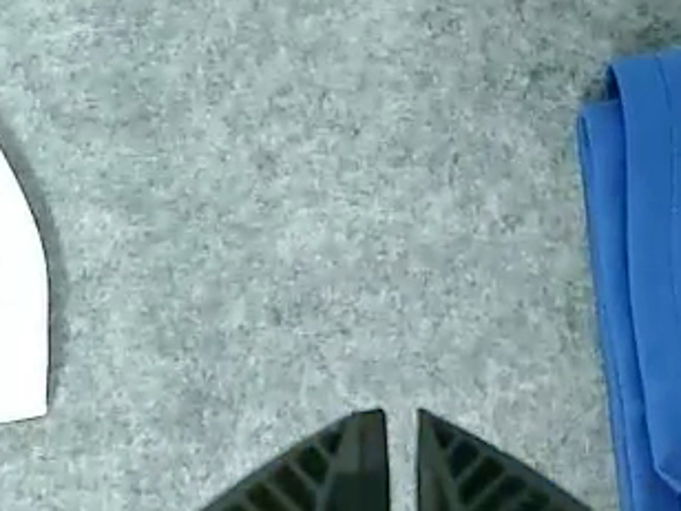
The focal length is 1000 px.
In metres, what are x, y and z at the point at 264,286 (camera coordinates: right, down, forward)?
(-0.019, 0.008, 0.258)

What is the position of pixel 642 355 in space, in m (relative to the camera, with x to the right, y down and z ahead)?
(0.072, 0.024, 0.233)

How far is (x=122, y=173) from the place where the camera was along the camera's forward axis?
0.260m

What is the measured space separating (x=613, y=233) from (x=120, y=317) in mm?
126

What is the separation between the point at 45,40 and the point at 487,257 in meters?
0.124

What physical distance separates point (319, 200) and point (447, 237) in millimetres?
34

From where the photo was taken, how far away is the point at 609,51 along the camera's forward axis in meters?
0.242

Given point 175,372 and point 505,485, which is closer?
point 505,485

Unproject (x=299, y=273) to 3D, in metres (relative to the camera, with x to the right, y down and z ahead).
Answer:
(-0.010, 0.005, 0.256)

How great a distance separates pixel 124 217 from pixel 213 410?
0.054 meters

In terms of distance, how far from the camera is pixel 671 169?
8.90 inches

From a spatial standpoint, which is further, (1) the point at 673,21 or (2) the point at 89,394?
(2) the point at 89,394

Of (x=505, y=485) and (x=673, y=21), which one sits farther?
(x=673, y=21)

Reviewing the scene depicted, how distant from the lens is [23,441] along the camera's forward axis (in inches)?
10.55

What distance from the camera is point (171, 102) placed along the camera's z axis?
0.848 feet

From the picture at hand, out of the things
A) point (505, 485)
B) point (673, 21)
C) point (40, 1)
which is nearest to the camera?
point (505, 485)

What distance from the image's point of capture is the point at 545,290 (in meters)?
0.247

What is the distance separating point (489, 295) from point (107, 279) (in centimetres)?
9.7

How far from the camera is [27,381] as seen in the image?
0.862ft

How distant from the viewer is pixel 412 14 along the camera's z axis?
9.80 inches

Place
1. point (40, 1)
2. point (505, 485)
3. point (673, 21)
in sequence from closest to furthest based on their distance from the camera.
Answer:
point (505, 485)
point (673, 21)
point (40, 1)

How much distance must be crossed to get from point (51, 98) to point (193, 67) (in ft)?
0.121

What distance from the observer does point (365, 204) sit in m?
0.253
